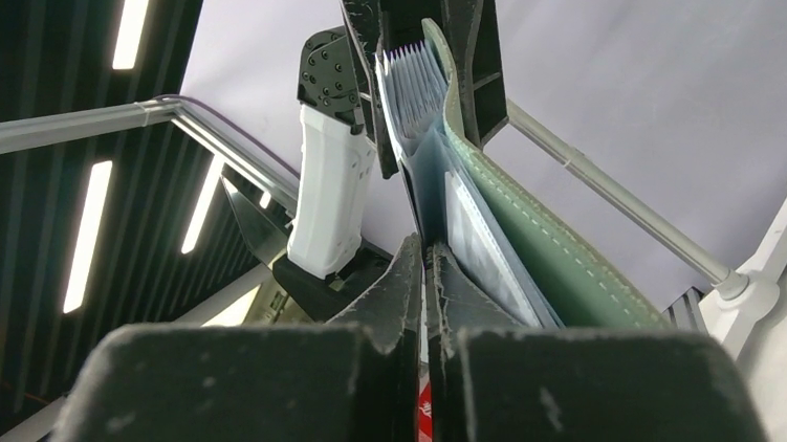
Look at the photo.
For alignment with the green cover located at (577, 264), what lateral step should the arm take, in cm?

right: 3.2 centimeters

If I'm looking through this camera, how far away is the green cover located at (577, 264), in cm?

9.2 centimeters

